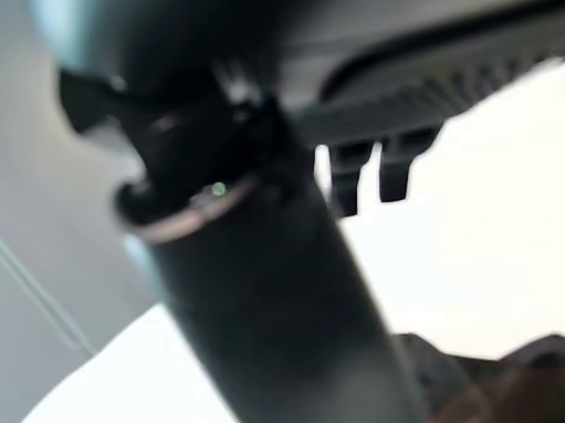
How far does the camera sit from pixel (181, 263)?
6.0 cm

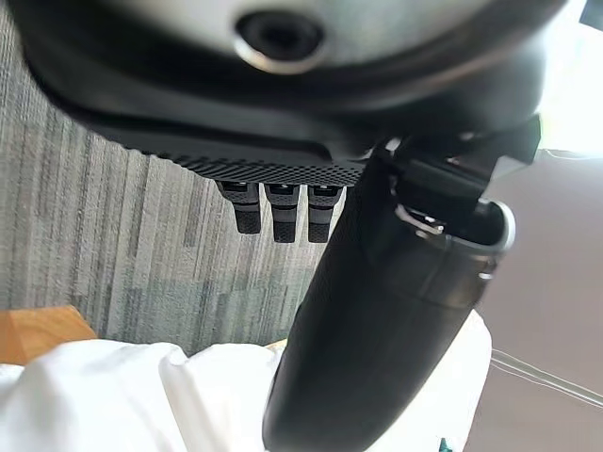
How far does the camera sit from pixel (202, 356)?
33.8 cm

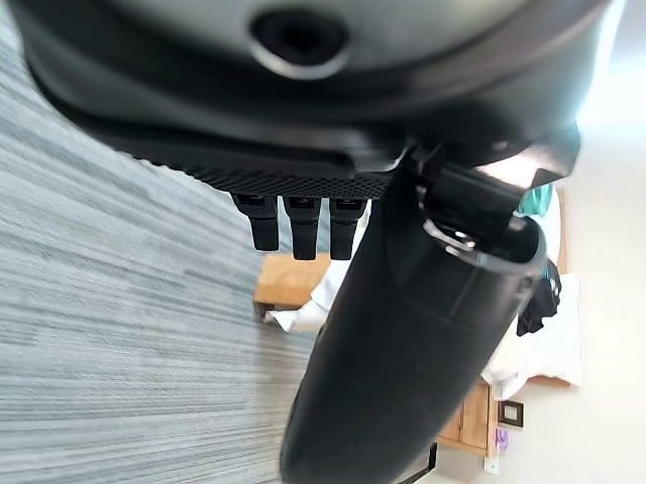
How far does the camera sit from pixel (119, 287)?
64.4 cm

